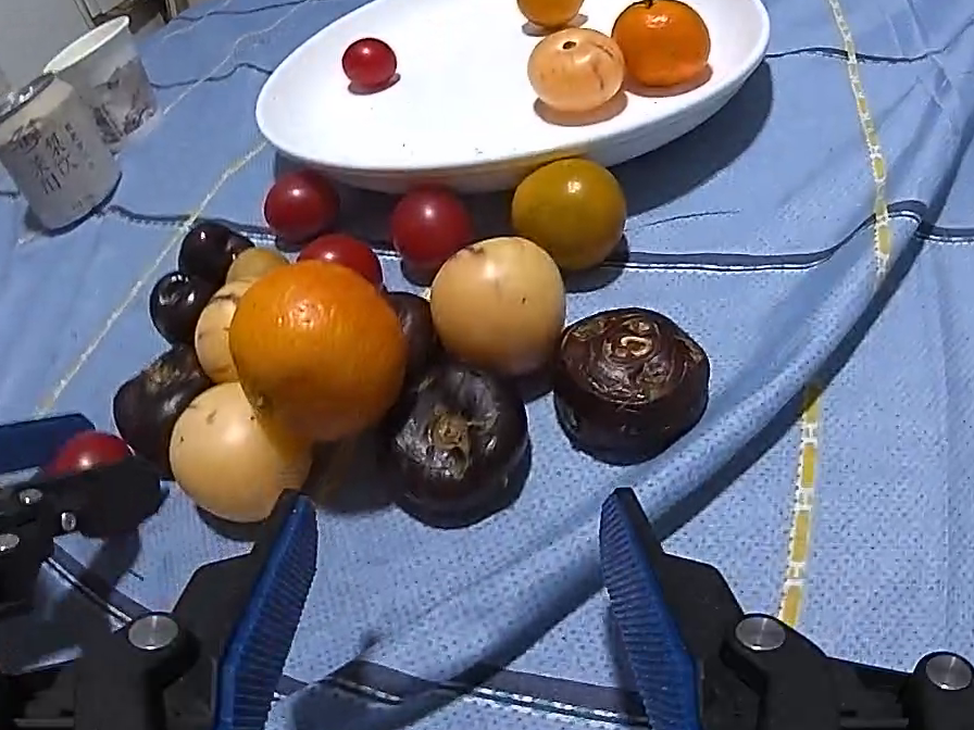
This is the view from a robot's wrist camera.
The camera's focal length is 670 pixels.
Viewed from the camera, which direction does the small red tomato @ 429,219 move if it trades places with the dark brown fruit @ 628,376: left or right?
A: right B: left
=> A
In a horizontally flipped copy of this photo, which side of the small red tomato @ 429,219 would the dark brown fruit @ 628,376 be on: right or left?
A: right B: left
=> B
